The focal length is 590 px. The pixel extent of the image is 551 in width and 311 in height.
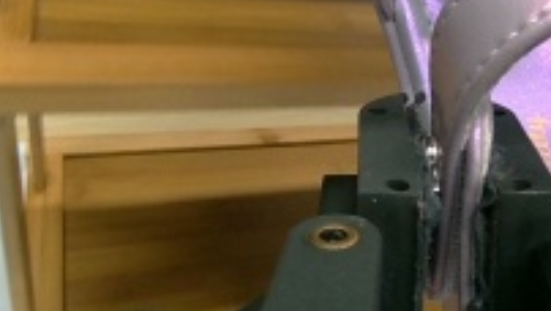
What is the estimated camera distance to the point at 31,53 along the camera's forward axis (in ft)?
0.570

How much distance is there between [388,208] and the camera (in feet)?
0.255

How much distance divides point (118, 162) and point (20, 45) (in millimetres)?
252

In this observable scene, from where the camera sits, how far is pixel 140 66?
176 mm

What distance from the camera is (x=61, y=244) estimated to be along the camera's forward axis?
1.177ft

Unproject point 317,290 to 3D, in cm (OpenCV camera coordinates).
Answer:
(0.5, 1.4, 6.4)

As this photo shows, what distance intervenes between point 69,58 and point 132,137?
27.5 cm

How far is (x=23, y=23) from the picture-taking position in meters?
0.185

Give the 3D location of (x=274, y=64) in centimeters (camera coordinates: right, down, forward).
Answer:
(0.0, -2.9, 18.9)

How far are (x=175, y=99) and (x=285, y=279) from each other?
0.379 ft

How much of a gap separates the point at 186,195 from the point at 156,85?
241 millimetres

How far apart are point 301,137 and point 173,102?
301 mm

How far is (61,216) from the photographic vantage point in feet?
1.229

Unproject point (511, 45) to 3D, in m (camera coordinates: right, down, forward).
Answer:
(0.028, -0.013, 0.067)

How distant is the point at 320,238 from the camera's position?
0.239ft

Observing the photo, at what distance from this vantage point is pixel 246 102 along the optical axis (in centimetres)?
18.1

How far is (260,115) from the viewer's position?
0.489m
